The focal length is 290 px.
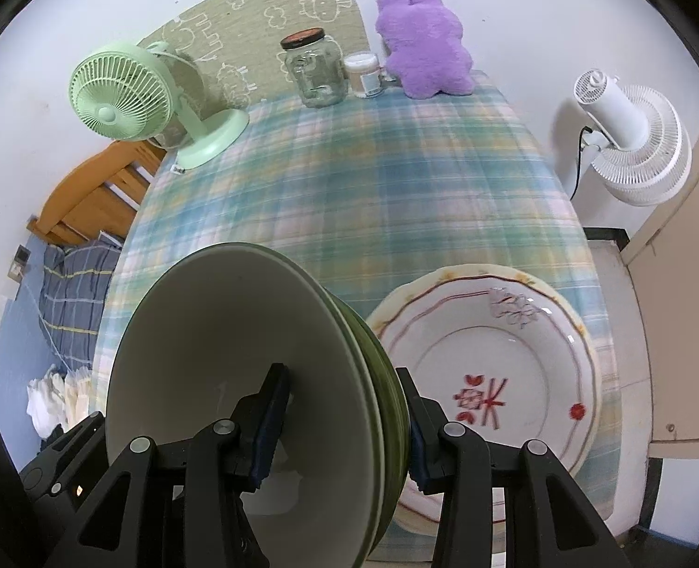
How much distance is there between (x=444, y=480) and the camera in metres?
0.060

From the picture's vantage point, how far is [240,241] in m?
0.335

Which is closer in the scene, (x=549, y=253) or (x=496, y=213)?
(x=549, y=253)

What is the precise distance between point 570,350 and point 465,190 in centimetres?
20.3

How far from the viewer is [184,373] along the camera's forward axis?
11.0cm

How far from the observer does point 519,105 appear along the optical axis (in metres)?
0.477

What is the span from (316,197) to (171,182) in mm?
341

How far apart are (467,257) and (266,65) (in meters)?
0.524

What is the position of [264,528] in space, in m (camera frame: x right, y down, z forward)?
(-0.036, 0.105, 0.086)

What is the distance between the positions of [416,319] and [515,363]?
0.087 meters

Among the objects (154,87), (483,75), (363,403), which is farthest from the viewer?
(483,75)

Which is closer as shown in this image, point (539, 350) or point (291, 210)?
point (539, 350)

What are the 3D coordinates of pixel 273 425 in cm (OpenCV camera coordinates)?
(-2.4, 4.5, 8.1)

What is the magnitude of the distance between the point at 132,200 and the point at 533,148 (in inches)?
41.40

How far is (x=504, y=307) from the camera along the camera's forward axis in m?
0.192

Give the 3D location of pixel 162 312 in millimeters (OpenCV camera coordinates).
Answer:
(-76, 11, 99)

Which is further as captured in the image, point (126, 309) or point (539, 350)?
point (126, 309)

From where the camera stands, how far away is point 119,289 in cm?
37.2

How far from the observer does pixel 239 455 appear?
0.206 ft

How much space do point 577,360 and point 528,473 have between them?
15.5cm

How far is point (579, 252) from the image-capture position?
231 mm

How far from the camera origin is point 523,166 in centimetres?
29.0

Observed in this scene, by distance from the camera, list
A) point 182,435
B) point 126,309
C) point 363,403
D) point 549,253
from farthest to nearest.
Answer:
point 126,309 → point 549,253 → point 182,435 → point 363,403
